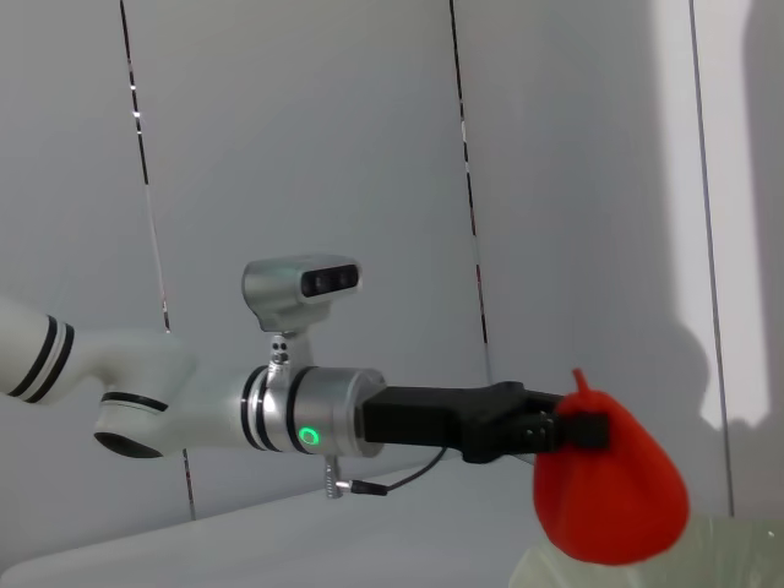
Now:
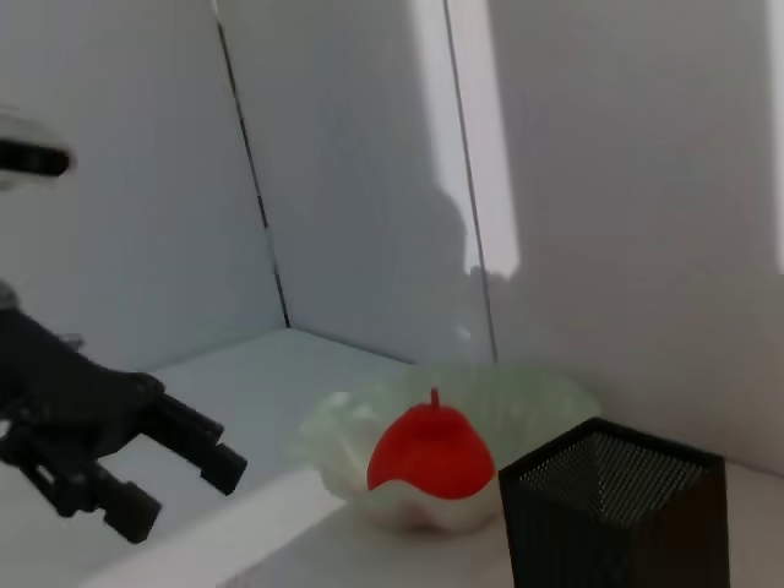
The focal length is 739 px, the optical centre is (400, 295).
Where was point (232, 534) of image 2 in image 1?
out of view
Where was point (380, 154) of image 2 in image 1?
[614, 284]
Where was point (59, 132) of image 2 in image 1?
[318, 247]
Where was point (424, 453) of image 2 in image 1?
out of view
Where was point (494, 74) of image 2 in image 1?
[750, 212]
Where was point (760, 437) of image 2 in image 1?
out of view
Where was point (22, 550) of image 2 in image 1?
out of view
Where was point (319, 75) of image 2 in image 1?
[557, 205]
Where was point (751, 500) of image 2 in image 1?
out of view
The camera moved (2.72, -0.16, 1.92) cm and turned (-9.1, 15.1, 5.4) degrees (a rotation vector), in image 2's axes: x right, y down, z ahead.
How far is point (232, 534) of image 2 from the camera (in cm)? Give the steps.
In image 1: out of view, so can't triangulate
Depth ≈ 53.1 cm
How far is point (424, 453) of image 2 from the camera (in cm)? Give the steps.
In image 1: out of view, so can't triangulate
Depth ≈ 49.1 cm
